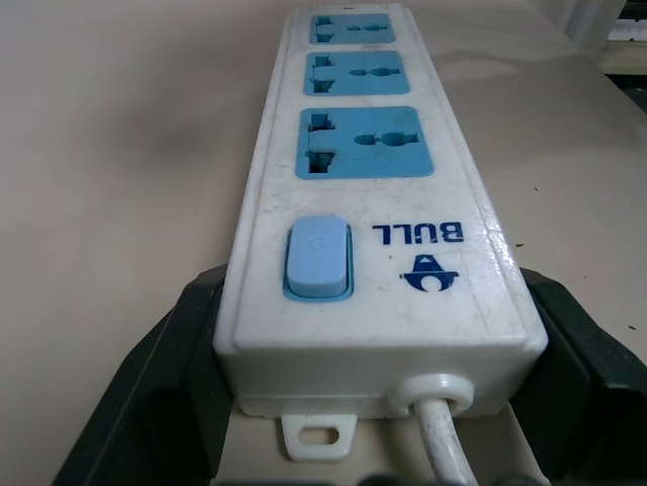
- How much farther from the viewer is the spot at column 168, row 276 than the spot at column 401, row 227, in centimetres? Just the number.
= 3.4
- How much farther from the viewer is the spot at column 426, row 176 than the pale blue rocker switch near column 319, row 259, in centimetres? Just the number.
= 2.1
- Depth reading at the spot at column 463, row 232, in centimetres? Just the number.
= 8.1
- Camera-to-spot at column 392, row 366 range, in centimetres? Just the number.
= 6.9
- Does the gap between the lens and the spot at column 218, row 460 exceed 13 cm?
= nope
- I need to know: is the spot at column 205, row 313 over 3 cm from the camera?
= yep
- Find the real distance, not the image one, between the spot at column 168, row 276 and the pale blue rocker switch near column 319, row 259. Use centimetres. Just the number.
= 6.2
